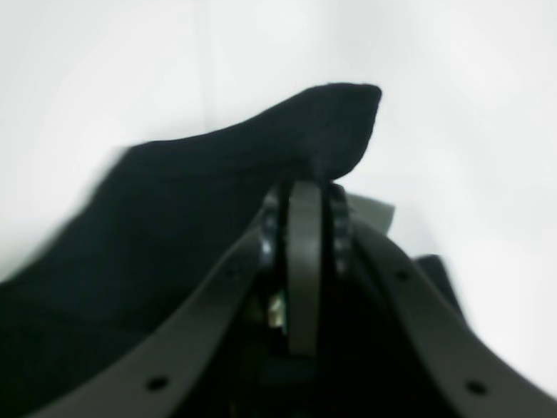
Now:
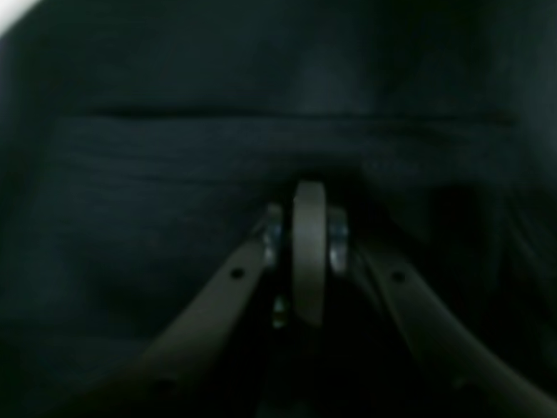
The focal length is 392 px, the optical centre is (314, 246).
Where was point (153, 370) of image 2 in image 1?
on the gripper
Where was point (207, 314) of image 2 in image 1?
on the gripper
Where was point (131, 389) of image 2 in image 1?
on the gripper
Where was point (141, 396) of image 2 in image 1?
on the gripper
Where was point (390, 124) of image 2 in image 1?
out of view
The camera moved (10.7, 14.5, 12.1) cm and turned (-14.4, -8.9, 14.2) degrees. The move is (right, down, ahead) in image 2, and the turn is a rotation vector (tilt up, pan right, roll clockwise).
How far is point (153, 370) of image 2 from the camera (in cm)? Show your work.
Same point in image 1: it moves with the camera, so can't triangulate
Depth ≈ 6.1 cm
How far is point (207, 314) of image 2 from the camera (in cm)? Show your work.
Same point in image 1: it moves with the camera, so can't triangulate
Depth ≈ 7.3 cm
